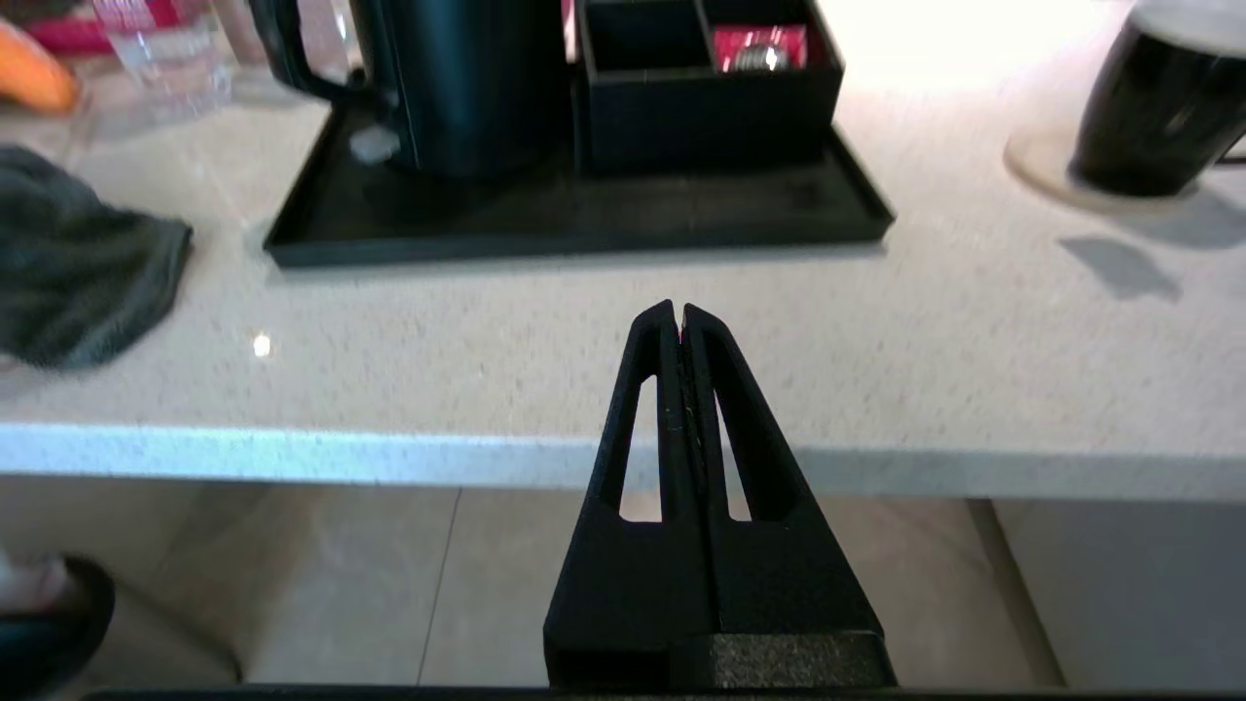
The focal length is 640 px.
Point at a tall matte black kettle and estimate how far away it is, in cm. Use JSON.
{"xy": [464, 56], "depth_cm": 36.1}
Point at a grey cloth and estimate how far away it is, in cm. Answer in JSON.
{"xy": [92, 256], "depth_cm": 33.6}
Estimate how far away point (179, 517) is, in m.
1.283
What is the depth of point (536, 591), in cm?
117.3
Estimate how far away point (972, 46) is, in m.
0.575
